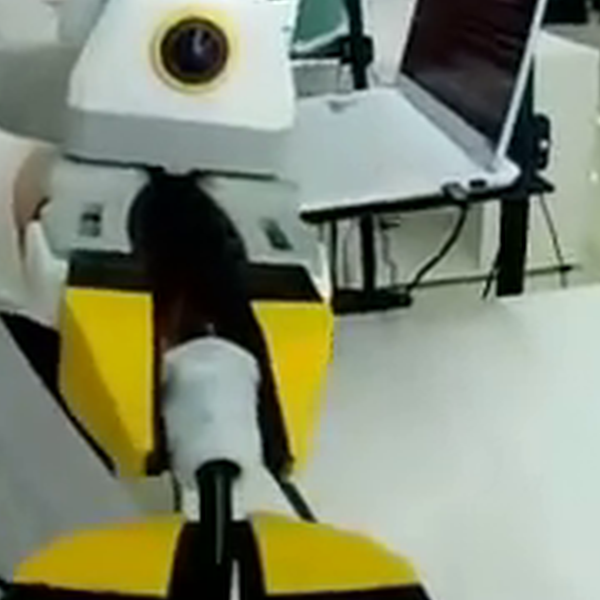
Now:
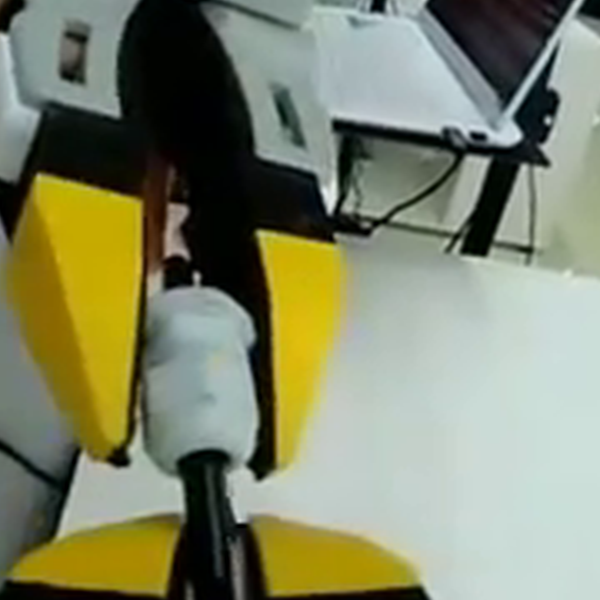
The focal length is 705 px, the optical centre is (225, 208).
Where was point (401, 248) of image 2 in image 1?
[438, 307]
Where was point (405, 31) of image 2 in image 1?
[386, 101]
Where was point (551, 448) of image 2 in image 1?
out of view
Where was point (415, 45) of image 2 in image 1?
[399, 111]
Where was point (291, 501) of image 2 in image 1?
hidden
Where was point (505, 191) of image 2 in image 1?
[522, 225]
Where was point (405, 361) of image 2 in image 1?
[465, 414]
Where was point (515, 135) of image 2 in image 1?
[512, 170]
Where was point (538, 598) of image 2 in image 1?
out of view
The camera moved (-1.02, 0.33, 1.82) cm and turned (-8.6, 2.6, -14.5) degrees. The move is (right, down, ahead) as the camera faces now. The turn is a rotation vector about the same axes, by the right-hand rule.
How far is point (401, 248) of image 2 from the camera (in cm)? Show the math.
Same point in image 1: (438, 307)
Lens distortion: too large to triangulate
Depth by eye ≈ 66.6 cm
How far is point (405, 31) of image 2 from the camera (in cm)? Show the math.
Same point in image 1: (386, 101)
Lens distortion: too large to triangulate
Depth by eye ≈ 78.8 cm
